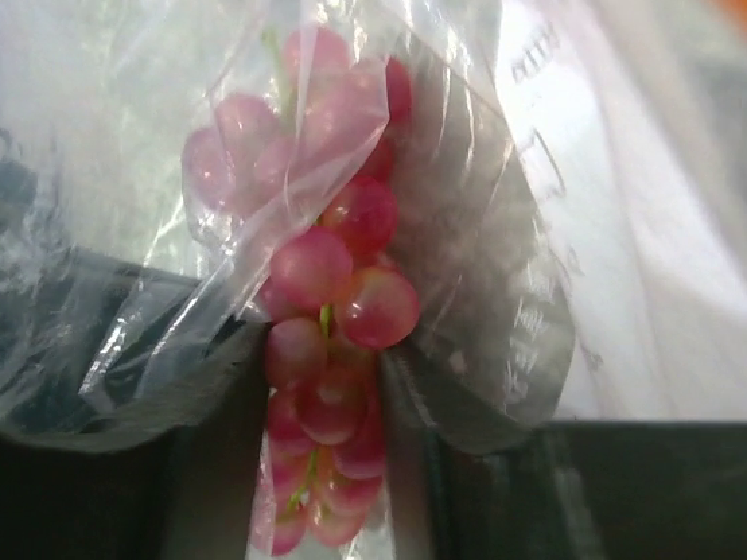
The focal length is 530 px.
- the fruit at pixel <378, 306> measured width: 0.7 in.
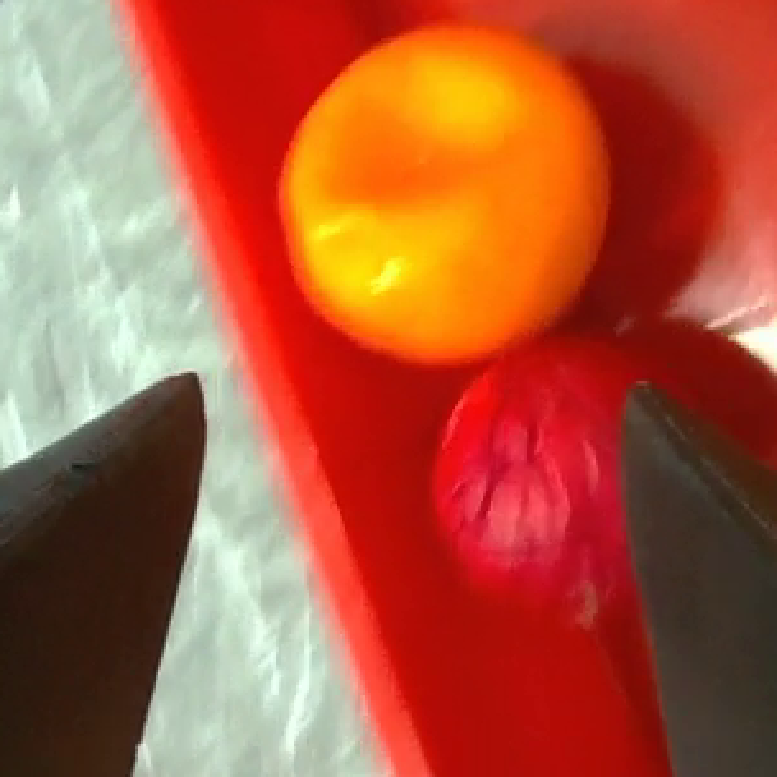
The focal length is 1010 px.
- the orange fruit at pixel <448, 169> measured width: 3.1 in.
